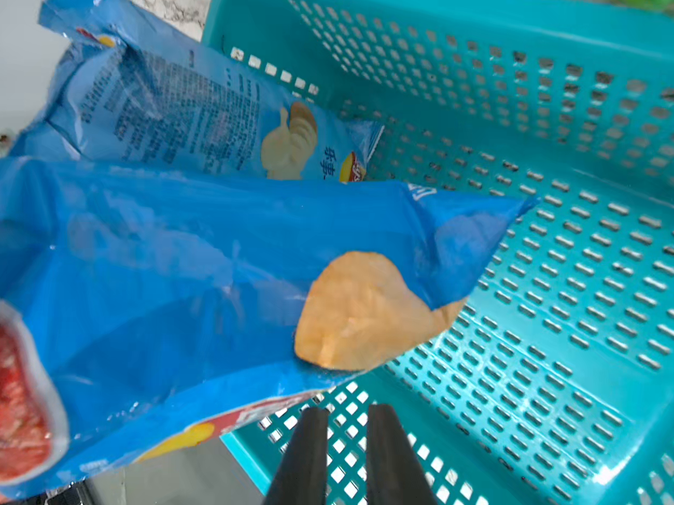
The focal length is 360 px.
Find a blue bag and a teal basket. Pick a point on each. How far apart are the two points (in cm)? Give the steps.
Blue bag: at (153, 101), depth ≈ 16.4 cm
Teal basket: at (626, 402), depth ≈ 20.0 cm
Offset across the image ≈ 28.4 cm
Depth offset = 20.0 - 16.4 = 3.6 cm
Distance = √(offset across the image² + depth offset²) = √(28.4² + 3.6²) = 28.6 cm
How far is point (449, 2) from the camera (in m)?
0.147
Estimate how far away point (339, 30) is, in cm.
21.3
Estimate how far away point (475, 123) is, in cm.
23.2
